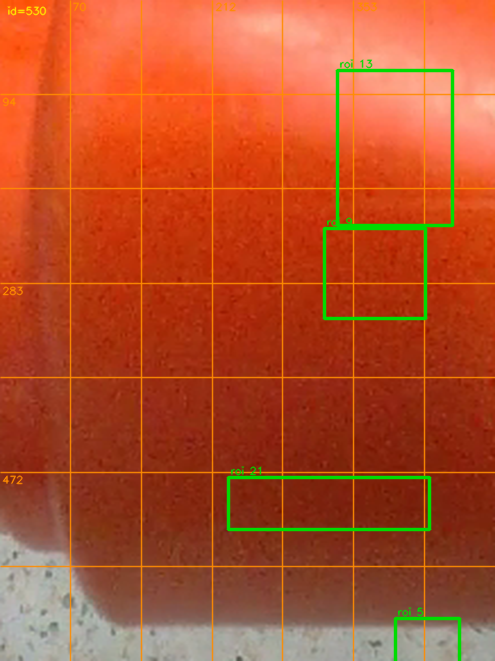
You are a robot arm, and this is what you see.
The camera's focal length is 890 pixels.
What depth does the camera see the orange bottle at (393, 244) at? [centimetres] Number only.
4.8
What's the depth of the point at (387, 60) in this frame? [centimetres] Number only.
4.9
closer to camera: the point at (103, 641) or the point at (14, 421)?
point at (14, 421)
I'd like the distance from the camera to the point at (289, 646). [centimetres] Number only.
20.2
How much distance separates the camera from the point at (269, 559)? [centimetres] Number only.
5.5
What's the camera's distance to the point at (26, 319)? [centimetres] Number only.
5.0
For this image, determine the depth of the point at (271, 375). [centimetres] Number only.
4.9
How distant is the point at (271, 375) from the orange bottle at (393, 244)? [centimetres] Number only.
1.0
